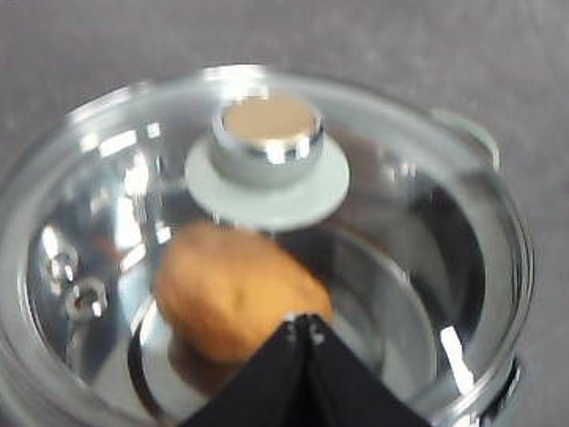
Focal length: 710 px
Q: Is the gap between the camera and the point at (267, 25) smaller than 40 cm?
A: no
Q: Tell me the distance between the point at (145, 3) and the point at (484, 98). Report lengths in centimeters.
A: 36.2 cm
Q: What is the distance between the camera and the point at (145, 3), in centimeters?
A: 74.9 cm
